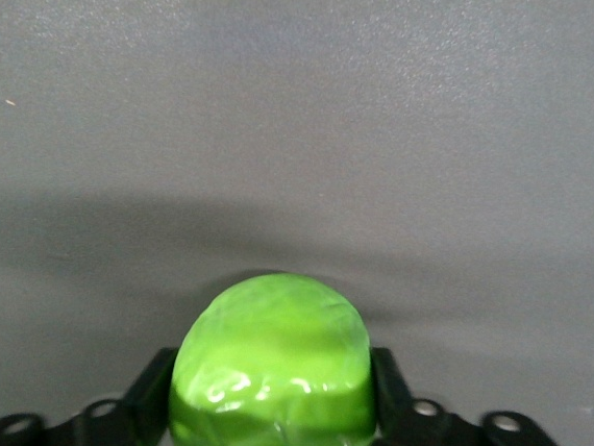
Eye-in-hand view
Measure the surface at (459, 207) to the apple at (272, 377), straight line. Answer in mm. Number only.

106

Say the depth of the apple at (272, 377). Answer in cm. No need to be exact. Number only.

12

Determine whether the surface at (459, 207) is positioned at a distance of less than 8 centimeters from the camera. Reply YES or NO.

NO

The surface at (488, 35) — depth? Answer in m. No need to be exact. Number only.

0.16

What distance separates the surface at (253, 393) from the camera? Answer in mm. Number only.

117

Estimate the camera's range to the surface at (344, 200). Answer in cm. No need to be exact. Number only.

17

